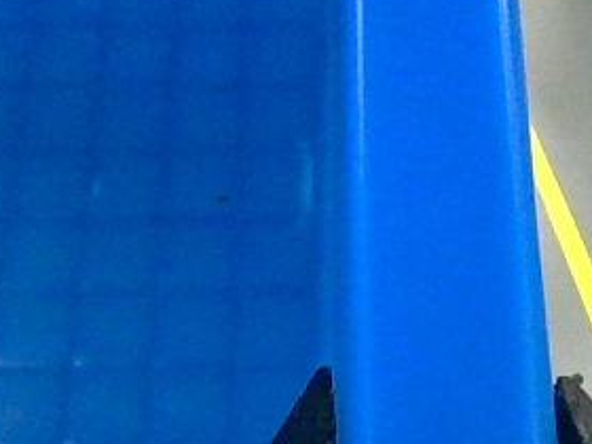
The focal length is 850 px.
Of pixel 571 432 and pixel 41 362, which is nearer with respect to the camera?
pixel 571 432

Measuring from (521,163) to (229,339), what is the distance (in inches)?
6.26

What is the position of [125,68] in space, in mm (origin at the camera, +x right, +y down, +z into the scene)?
(-51, -47, 261)

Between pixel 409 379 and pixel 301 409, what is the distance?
15 mm

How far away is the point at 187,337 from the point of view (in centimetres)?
22.8

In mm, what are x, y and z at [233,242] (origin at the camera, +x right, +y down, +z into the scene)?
(-17, 5, 238)

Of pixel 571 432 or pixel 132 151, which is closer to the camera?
pixel 571 432

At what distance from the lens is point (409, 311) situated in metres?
0.075

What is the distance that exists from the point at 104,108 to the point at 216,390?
92 mm

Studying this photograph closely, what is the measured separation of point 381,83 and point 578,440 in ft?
0.126

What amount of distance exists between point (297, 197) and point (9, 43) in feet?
0.339

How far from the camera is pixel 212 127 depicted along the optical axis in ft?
0.825

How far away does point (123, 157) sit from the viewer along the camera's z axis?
0.819 ft

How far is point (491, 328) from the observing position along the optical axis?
74 mm

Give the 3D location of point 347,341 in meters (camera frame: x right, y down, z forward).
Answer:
(0.005, 0.010, 0.075)

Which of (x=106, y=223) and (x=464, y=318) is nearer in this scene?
(x=464, y=318)

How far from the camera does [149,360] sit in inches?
8.88

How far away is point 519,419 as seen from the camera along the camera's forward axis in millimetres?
72

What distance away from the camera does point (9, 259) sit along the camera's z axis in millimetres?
241

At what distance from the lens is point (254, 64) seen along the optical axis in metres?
0.257

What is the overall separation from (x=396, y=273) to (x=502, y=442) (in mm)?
17
